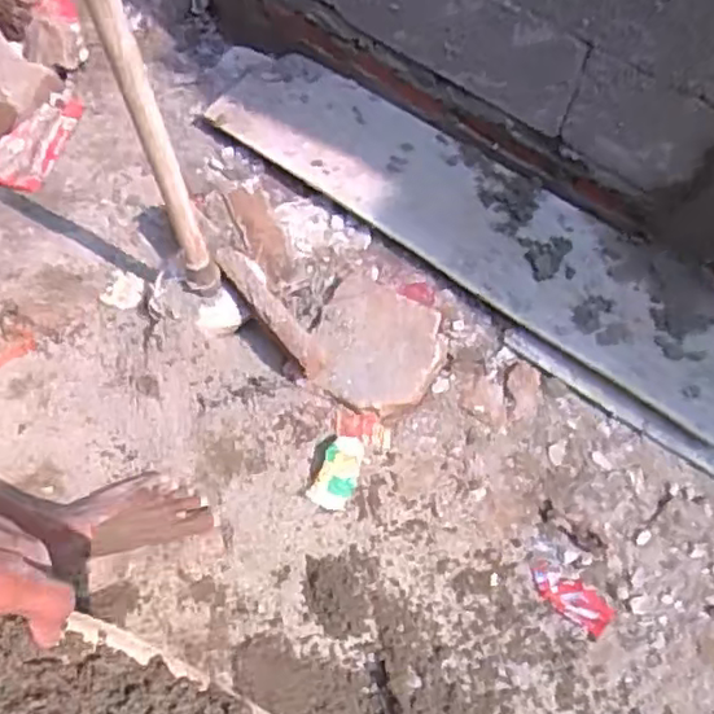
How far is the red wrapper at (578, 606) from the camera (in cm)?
107.4
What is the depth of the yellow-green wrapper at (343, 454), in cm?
113.4
